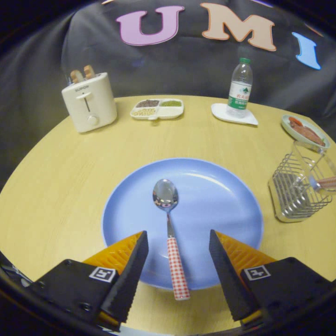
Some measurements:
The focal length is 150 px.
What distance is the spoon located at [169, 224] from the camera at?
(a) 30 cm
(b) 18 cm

(b) 18 cm

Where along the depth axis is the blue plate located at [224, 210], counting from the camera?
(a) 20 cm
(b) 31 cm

(a) 20 cm

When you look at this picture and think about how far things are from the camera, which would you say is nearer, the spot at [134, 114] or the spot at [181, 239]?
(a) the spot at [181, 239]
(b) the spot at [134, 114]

(a) the spot at [181, 239]

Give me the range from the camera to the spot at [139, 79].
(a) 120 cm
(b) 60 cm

(b) 60 cm

